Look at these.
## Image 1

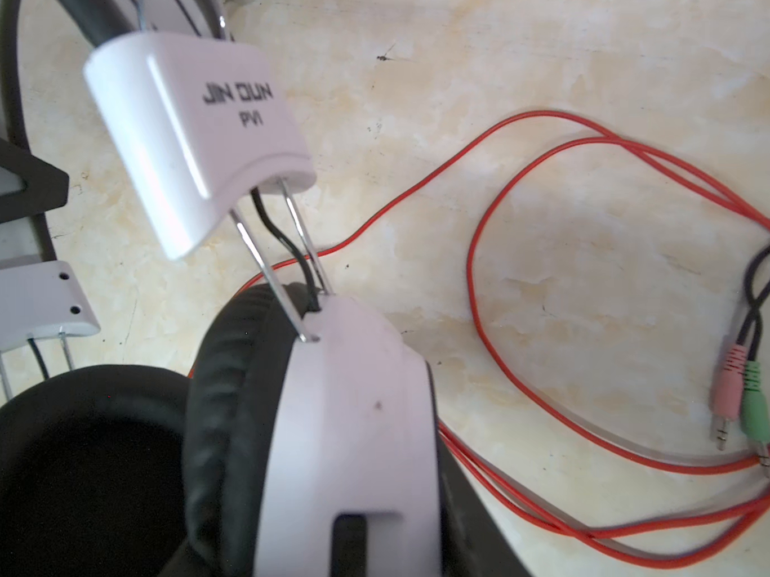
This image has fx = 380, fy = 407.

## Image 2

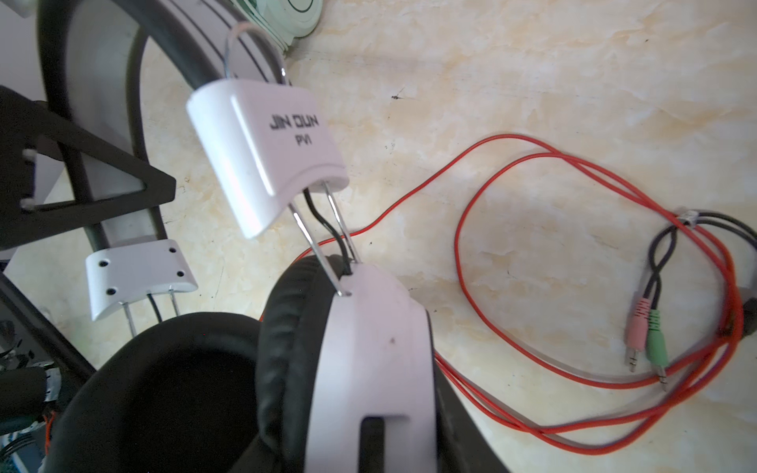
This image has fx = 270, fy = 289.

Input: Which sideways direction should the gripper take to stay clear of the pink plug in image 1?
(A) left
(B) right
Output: A
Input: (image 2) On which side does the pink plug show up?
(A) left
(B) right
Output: B
